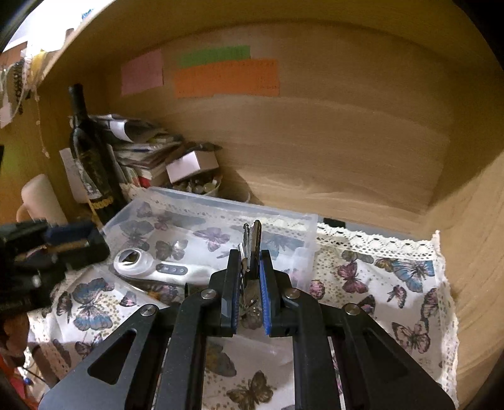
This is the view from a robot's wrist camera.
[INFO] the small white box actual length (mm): 94
